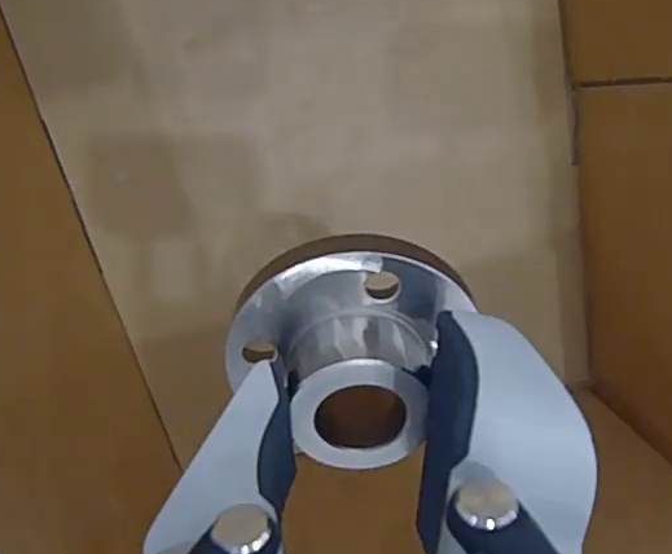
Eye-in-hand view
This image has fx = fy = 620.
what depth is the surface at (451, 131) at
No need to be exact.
27 cm.
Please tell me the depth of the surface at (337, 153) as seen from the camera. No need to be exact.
27 cm.
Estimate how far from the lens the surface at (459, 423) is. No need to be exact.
9 cm.
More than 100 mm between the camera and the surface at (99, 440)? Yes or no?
Yes.
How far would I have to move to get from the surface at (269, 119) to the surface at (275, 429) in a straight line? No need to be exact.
19 cm.
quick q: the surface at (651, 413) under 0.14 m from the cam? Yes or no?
No.
